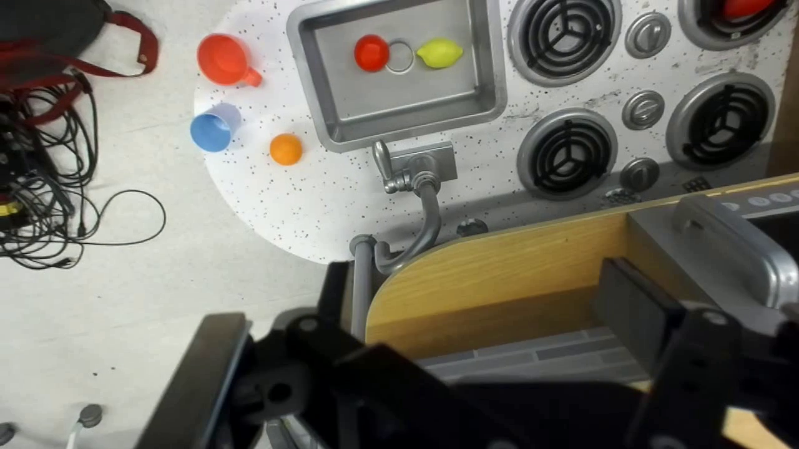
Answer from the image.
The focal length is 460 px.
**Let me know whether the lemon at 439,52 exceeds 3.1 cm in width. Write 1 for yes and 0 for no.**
1

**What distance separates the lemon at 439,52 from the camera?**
about 58.3 cm

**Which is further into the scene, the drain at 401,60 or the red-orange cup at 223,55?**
the drain

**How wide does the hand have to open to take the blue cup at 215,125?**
about 6.5 cm

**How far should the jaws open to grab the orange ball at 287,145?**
about 4.2 cm

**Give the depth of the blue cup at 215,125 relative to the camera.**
about 55.7 cm

